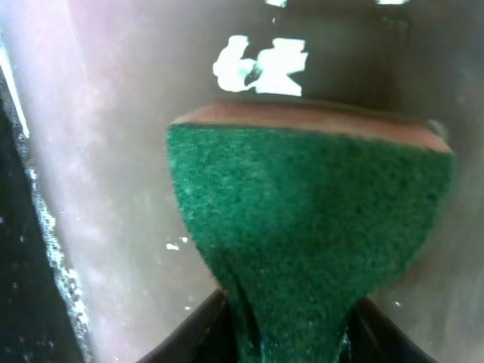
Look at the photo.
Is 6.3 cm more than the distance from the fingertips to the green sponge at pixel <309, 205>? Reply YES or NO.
YES
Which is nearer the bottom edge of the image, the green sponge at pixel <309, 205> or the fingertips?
the fingertips
